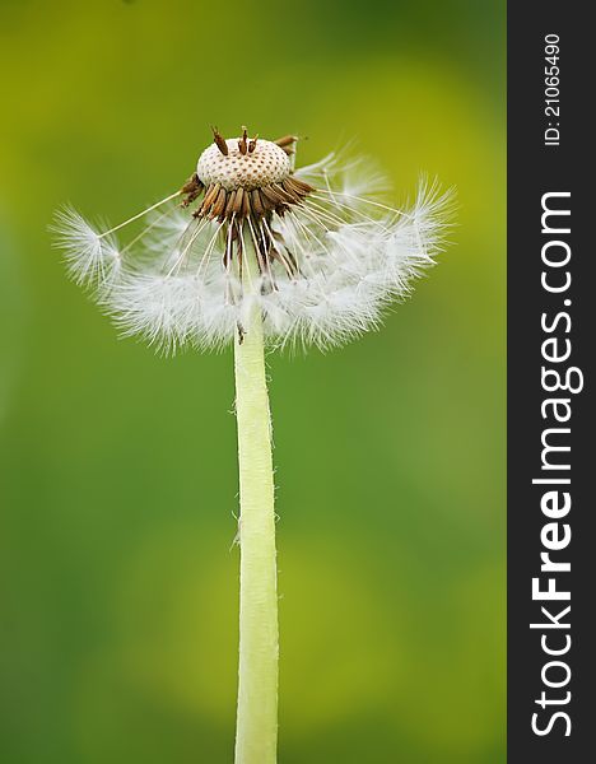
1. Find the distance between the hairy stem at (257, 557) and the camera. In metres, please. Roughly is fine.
roughly 0.17 m
